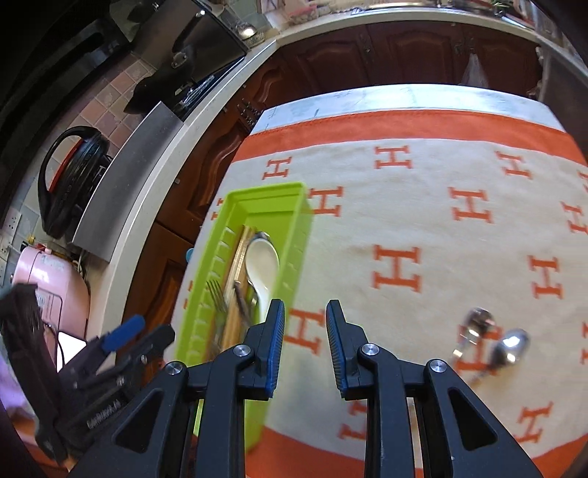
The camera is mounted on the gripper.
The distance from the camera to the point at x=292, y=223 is 217 mm.
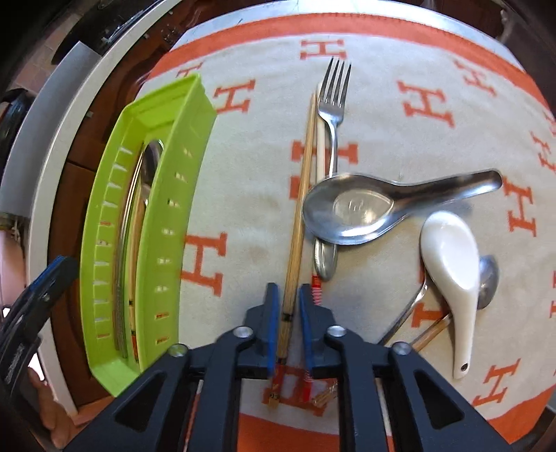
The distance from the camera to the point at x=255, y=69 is 164 mm.
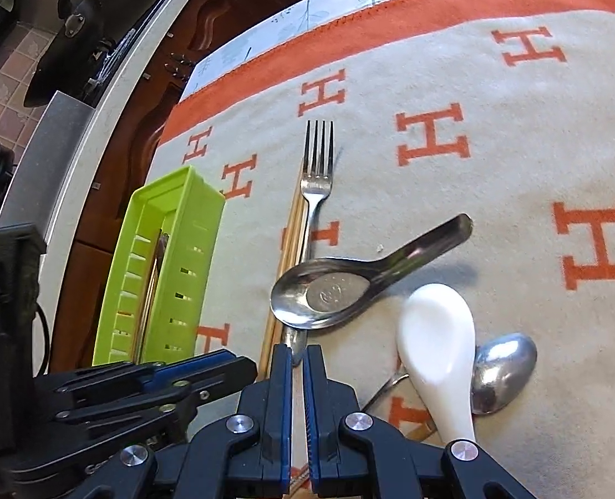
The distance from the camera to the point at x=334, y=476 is 61 mm.
